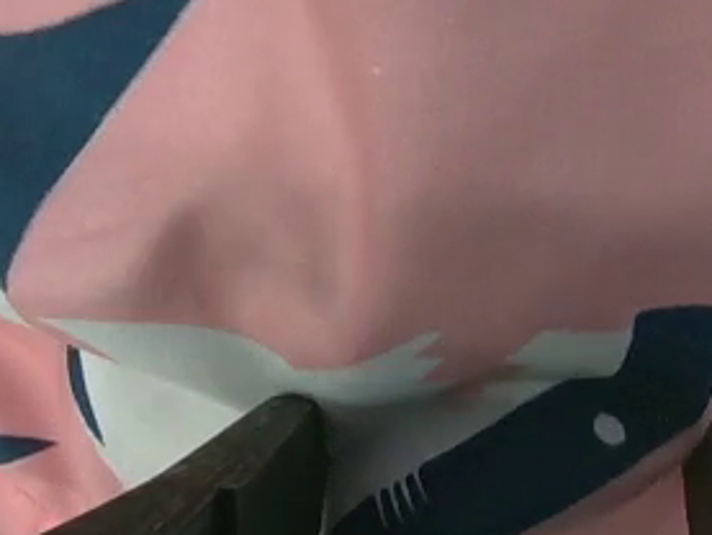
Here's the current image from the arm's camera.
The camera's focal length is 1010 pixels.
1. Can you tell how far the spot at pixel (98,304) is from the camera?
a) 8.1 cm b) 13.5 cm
b) 13.5 cm
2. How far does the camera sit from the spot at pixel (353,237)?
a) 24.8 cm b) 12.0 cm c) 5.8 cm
b) 12.0 cm
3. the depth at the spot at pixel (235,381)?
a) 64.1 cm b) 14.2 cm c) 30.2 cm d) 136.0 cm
b) 14.2 cm
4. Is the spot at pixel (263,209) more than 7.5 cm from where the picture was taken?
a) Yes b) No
a) Yes
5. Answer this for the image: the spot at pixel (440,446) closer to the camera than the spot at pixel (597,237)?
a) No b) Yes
a) No
